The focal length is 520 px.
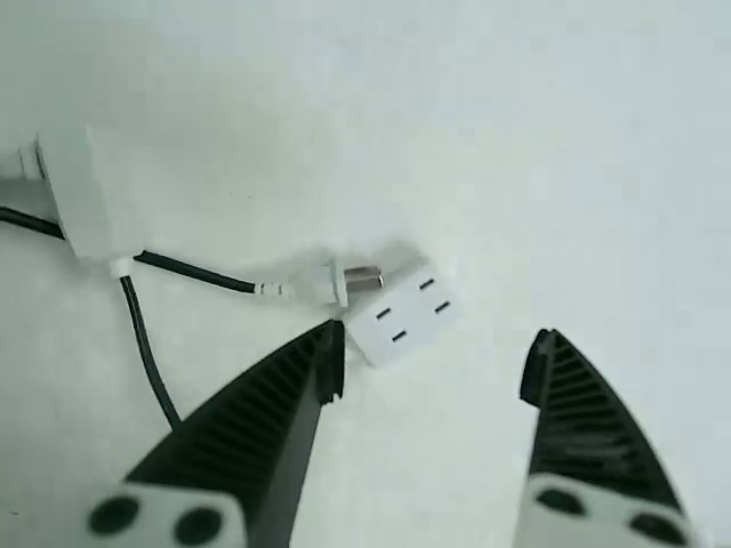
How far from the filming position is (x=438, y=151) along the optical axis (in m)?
0.229

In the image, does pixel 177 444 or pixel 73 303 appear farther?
pixel 73 303

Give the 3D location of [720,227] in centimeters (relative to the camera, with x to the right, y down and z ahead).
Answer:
(17.0, -1.8, 24.4)

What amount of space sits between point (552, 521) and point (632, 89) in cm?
22.0

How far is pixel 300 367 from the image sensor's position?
0.114 meters

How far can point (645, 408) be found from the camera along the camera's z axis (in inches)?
9.90

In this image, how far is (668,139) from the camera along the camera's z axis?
23.7cm

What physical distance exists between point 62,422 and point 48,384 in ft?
0.060

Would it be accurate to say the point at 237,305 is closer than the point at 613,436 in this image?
No

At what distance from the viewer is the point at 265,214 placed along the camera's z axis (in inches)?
8.90

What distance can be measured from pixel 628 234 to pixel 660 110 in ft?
0.188

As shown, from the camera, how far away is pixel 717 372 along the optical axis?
25.2cm

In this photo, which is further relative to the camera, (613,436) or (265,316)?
(265,316)

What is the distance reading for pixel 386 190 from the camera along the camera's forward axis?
22.9 centimetres

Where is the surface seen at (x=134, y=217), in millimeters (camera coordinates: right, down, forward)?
(-95, -21, 221)

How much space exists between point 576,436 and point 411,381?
0.153 m

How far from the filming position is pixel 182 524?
72mm

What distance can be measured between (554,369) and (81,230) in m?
0.195

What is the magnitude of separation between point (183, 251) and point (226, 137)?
0.172ft

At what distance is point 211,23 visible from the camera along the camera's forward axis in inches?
8.43

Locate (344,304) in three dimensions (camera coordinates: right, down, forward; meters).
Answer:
(-0.006, 0.017, 0.228)
